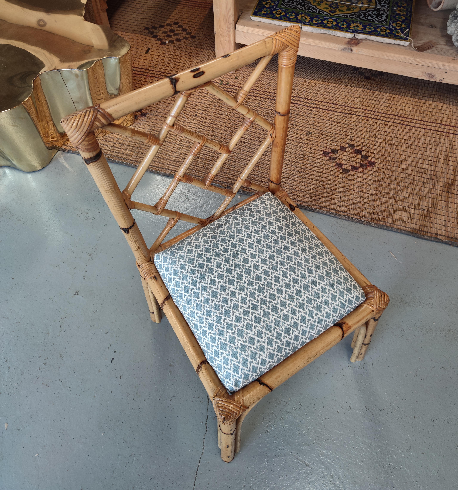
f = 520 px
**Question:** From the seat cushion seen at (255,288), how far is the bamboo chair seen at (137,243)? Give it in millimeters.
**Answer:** Straight-line distance, the seat cushion seen at (255,288) to the bamboo chair seen at (137,243): 266 millimeters.

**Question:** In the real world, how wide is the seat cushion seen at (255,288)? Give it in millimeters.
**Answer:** In reality, the seat cushion seen at (255,288) is 392 millimeters wide.

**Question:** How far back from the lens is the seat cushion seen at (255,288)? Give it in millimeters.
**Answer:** The depth of the seat cushion seen at (255,288) is 1070 millimeters.

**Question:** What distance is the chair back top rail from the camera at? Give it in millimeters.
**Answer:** The range from the camera to the chair back top rail is 882 millimeters.

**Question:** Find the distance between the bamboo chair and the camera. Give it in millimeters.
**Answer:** The camera's distance to the bamboo chair comes out to 1101 millimeters.

